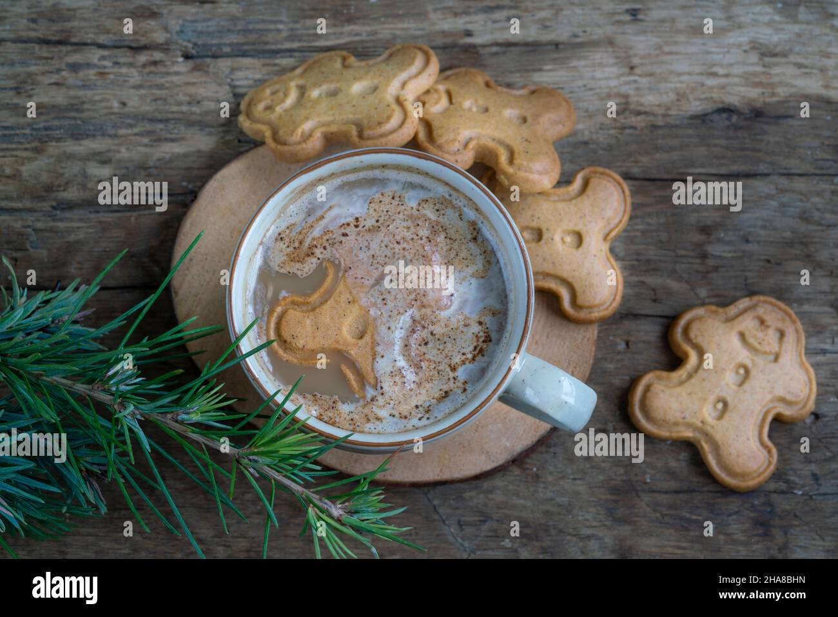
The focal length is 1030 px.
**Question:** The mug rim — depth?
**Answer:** approx. 12.5 in

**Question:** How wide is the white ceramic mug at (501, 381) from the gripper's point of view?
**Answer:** approx. 3.5 in

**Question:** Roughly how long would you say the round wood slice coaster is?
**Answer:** approx. 5.8 in

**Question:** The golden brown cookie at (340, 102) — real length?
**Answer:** approx. 2.7 in

